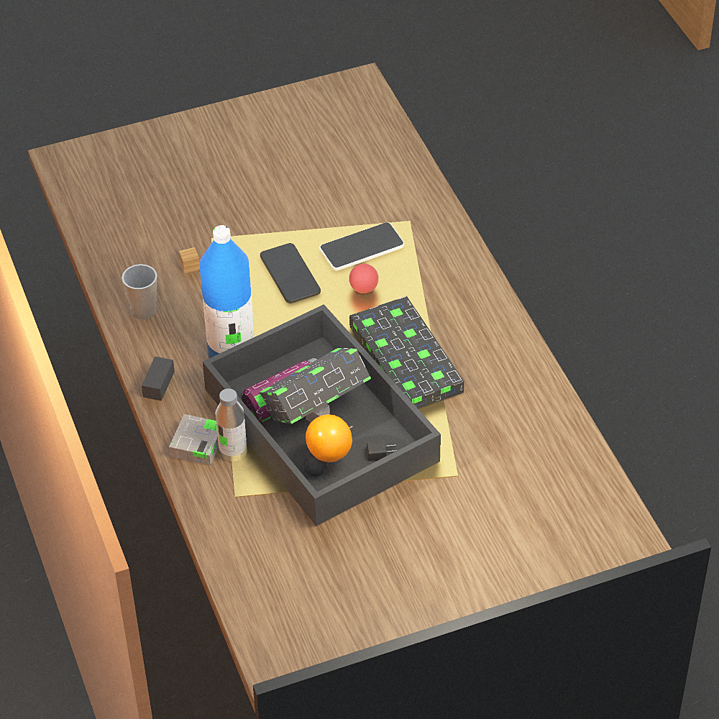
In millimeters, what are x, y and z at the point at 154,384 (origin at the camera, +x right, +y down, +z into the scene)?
(-373, 45, 3713)

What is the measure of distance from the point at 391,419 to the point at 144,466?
93.7 centimetres

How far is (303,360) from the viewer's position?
3.785 m

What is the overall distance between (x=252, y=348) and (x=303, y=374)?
0.535 ft

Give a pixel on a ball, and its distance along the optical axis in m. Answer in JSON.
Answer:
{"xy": [314, 465], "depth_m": 3.567}

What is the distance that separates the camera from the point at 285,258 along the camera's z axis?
396.0cm

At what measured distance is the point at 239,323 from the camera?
369.4cm

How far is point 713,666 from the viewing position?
4.083 m

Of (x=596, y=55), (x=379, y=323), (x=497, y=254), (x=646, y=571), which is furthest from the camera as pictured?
(x=596, y=55)

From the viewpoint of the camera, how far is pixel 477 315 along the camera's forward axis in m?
3.866

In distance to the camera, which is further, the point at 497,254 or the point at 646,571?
the point at 497,254

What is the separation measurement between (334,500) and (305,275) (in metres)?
0.587

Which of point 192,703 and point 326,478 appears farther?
point 192,703

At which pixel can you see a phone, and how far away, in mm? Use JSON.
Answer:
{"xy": [290, 272], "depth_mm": 3933}

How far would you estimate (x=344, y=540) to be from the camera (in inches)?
138.09

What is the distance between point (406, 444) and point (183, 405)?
41.7cm

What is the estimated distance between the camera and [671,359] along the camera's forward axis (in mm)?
4646

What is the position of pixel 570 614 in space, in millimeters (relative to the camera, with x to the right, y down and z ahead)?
(344, 415, 3330)

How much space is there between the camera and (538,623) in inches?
130.39
